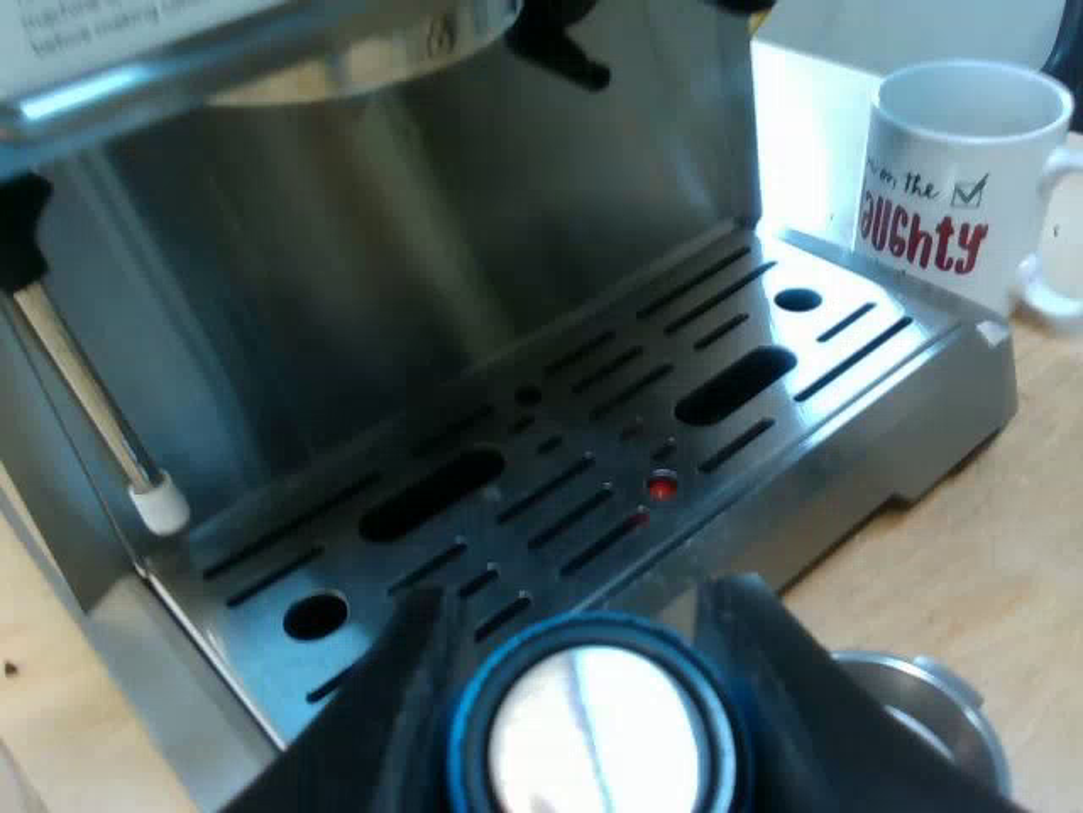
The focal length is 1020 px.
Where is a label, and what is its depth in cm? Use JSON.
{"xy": [85, 34], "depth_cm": 14.3}
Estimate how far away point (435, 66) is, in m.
0.212
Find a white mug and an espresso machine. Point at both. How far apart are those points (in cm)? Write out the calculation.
White mug: pixel (965, 185), depth ≈ 42.3 cm
Espresso machine: pixel (508, 341), depth ≈ 38.9 cm
Difference in the image plane ≈ 19.7 cm
Depth difference = 42.3 - 38.9 = 3.4 cm
Distance = √(difference in the image plane² + depth difference²) = √(19.7² + 3.4²) = 20.0 cm
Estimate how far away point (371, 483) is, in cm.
34.4
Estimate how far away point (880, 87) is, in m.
0.456
